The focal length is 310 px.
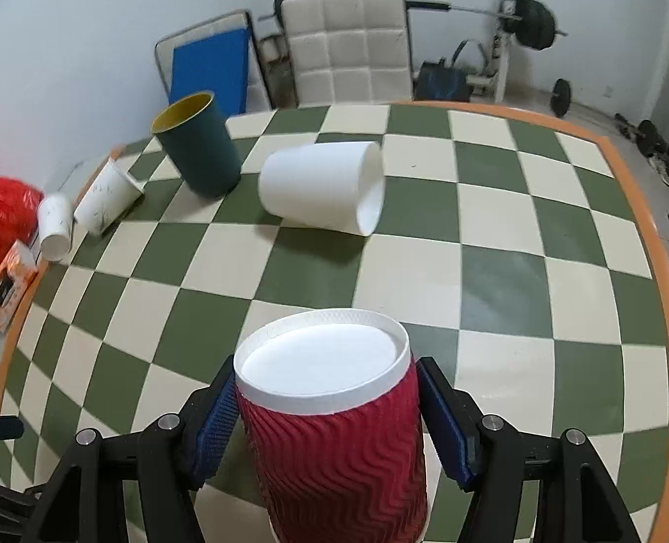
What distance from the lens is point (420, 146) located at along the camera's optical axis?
289 mm

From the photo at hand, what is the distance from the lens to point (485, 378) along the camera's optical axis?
170 mm

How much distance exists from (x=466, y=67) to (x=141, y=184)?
2048 millimetres

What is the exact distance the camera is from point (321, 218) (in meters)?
0.22

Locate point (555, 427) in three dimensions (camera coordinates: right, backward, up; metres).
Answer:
(0.148, -0.142, -0.102)

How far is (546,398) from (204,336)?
25.2 centimetres

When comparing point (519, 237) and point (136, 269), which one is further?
point (136, 269)

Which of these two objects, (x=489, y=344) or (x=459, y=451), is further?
(x=489, y=344)

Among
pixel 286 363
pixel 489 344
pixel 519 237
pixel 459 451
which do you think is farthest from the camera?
pixel 519 237

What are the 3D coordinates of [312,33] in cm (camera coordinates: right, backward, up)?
(-6.3, -73.4, 74.3)

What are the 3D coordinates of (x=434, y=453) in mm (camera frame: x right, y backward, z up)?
(61, -153, -110)

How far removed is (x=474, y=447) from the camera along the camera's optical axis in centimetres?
6.4

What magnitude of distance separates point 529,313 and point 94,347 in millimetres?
382

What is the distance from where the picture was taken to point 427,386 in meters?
0.10

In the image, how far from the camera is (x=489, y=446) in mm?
64

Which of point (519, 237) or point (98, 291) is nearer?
point (519, 237)

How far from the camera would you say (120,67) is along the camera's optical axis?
0.67m

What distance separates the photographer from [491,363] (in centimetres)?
17.5

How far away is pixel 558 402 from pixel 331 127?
347 mm

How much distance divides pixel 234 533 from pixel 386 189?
298mm

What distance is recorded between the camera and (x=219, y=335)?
0.702 feet

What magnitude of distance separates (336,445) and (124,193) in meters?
0.38

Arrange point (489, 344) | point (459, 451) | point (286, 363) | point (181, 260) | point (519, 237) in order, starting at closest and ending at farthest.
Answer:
1. point (459, 451)
2. point (286, 363)
3. point (489, 344)
4. point (519, 237)
5. point (181, 260)
